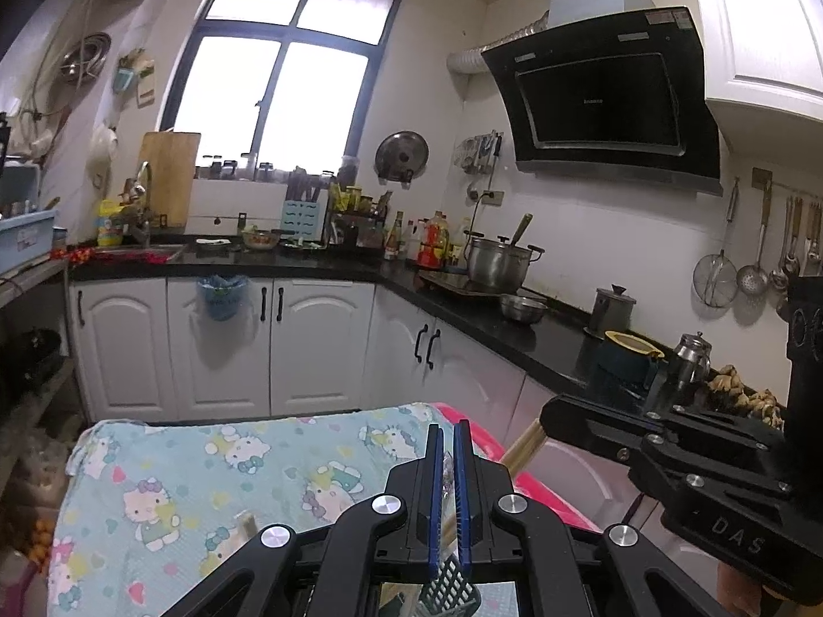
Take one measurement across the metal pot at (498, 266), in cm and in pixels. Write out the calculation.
True size ~ 22.4 cm
Edge pixels: (465, 253), (527, 271)
Size in pixels = sqrt((527 - 465)**2 + (271 - 253)**2) = 65 px
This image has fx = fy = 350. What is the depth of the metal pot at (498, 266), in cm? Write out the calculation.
Depth = focal length * true size / size in pixels = 350 * 22.4 / 65 = 120.6 cm
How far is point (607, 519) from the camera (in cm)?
57.6
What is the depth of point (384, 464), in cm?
56.4
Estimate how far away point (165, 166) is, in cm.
107.0
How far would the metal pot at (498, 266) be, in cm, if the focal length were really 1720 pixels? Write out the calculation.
Depth = focal length * true size / size in pixels = 1720 * 22.4 / 65 = 592.7 cm
